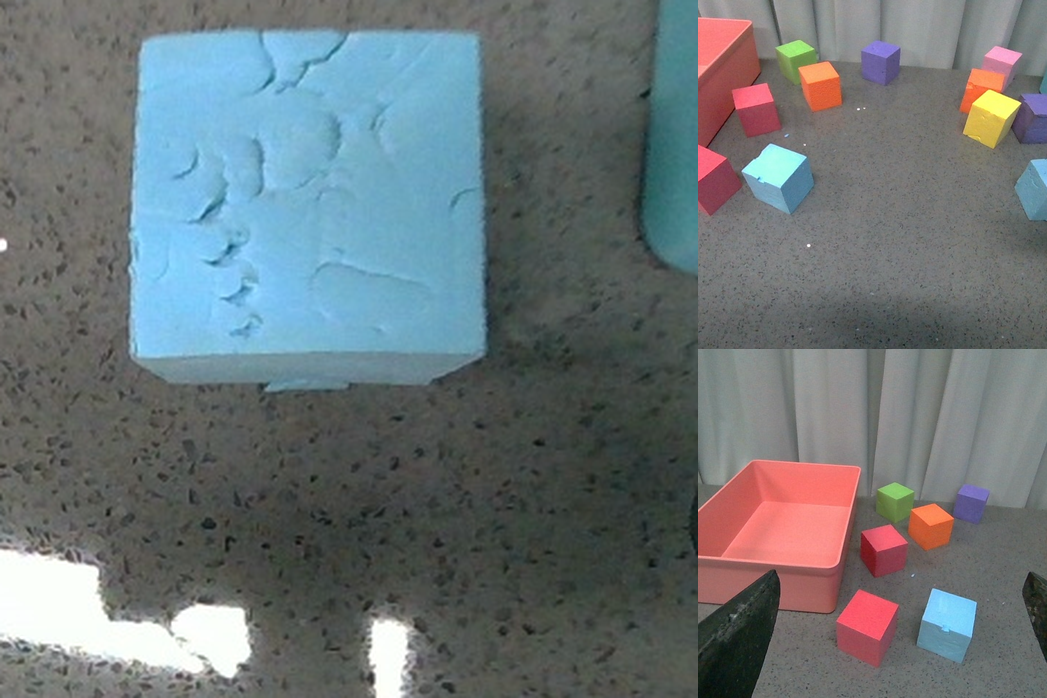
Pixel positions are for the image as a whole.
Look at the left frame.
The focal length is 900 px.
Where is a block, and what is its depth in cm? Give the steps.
Pixel: (311, 203)
Edge pixels: (131, 210), (485, 210)
Size in the image = 485 - 131 = 354 px
Real size ≈ 5.8 cm
Distance from the camera = focal length · real size / size in the image = 900 · 5.8 / 354 = 14.7 cm
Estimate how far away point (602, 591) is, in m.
0.191
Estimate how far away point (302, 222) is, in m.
0.148
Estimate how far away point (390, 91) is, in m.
0.151
